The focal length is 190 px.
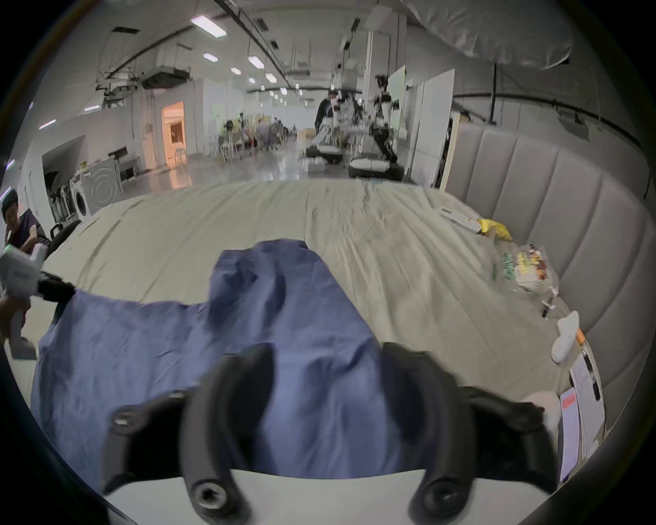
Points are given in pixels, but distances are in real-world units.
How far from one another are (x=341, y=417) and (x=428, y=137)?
3.031 meters

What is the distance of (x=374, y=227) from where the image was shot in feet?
1.335

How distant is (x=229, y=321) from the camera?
0.190 meters

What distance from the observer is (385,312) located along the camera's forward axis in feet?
0.758

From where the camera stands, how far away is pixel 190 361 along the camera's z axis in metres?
0.151

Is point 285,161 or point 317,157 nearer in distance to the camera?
point 317,157

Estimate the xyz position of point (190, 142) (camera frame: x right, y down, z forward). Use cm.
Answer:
(-459.1, -401.0, 456.9)

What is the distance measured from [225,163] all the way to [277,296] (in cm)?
500.9

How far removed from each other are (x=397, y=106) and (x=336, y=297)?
2.543 meters

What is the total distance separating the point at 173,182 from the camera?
2.981 meters

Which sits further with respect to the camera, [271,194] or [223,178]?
[223,178]

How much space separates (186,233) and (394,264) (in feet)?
1.412

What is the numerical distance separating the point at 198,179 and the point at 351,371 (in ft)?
13.253

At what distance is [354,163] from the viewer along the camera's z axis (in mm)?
2248

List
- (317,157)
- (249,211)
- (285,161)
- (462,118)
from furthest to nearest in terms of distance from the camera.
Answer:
(285,161) → (317,157) → (462,118) → (249,211)

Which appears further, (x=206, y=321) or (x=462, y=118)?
(x=462, y=118)

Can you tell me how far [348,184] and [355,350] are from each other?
618mm

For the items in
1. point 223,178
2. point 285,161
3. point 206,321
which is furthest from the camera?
point 285,161

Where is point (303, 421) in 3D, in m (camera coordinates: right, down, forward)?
(-0.021, 0.131, 0.125)

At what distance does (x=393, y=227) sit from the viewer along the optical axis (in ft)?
1.349

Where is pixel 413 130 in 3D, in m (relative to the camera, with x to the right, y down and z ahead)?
(1.406, -2.193, 2.517)

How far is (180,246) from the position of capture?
313 mm

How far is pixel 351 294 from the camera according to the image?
252mm
